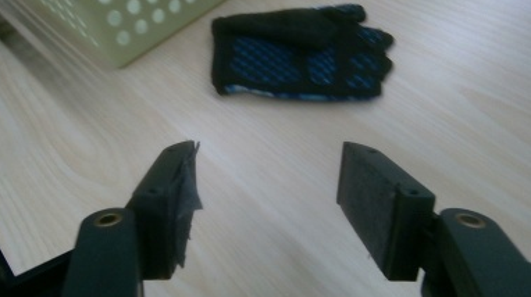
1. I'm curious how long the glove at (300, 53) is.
End to end, the glove at (300, 53) spans about 11.6 centimetres.
